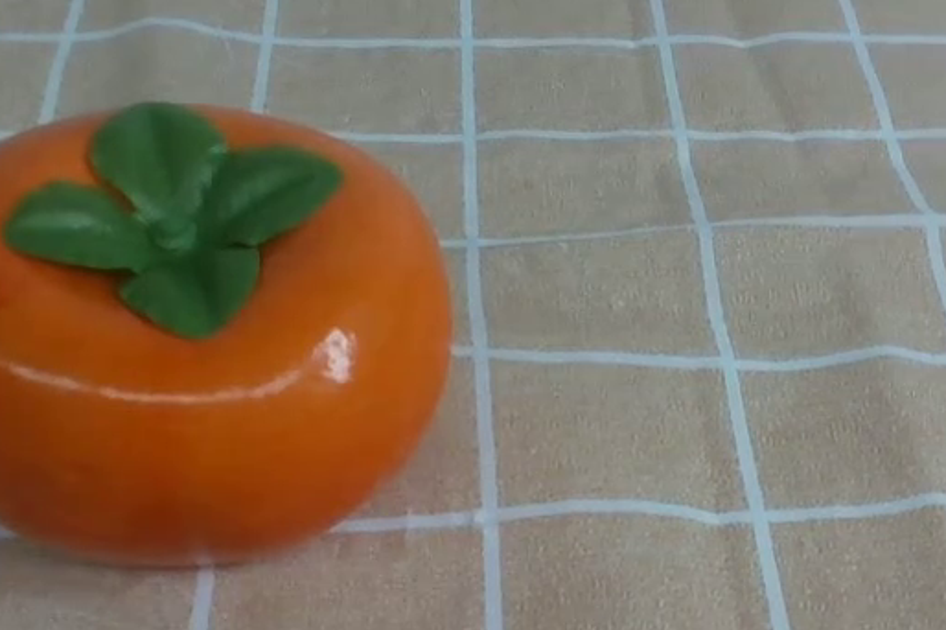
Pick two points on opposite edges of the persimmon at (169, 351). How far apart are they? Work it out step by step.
True span ≈ 7.7 cm
Edge pixels: (159, 566), (182, 105)
Span in the image = √((182 - 159)² + (566 - 105)²) = 462 px
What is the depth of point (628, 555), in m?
0.291
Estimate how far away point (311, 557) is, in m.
0.288
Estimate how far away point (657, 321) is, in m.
0.336
